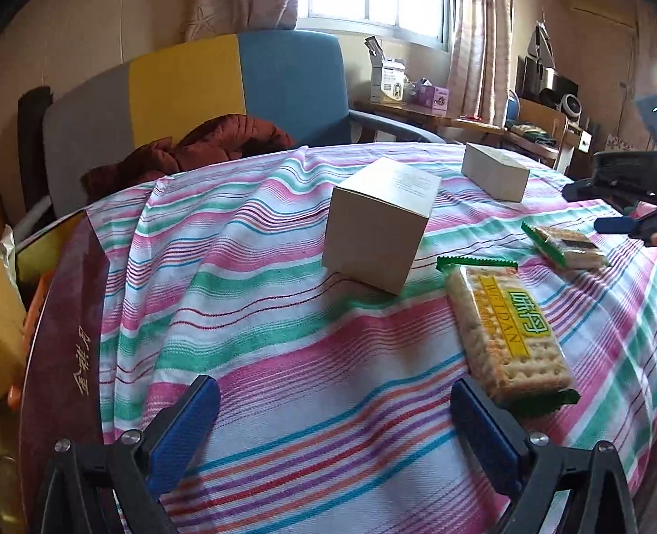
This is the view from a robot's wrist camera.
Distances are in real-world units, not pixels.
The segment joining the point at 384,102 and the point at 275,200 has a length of 1128 millimeters.
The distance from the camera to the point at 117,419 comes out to 91 millimeters.
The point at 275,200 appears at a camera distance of 235 millimeters.
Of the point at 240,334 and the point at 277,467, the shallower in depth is the point at 277,467.
